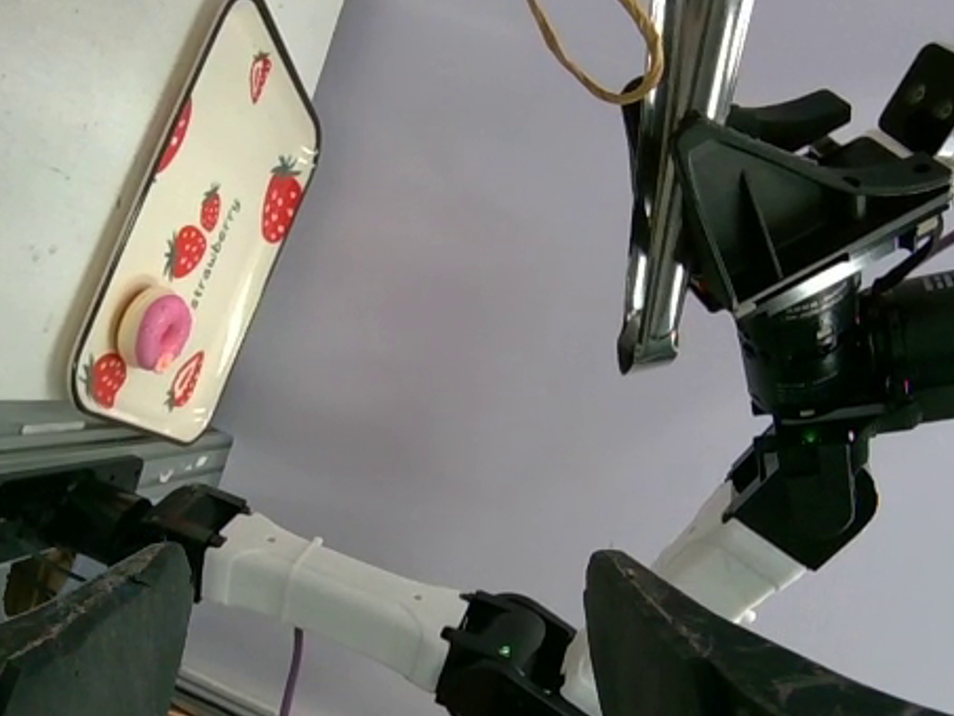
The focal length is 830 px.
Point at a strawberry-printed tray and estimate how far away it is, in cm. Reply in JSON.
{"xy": [203, 241], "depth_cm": 72.8}
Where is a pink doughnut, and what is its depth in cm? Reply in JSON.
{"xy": [156, 327], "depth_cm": 64.7}
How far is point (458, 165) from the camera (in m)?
0.865
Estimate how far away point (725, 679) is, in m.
0.086
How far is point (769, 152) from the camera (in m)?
0.316
